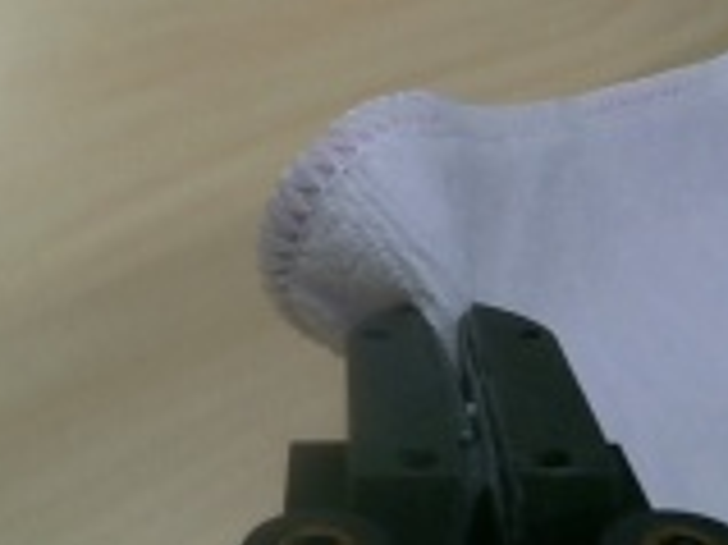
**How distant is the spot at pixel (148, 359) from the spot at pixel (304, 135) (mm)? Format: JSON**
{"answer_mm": 88}

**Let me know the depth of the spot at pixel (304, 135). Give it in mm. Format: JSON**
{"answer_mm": 271}

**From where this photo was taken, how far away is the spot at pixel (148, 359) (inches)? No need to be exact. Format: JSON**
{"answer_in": 8}

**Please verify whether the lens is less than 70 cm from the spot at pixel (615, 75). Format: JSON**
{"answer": true}

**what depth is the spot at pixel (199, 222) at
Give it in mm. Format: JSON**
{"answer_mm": 239}

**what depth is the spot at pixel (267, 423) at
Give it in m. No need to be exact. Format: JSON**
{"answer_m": 0.21}

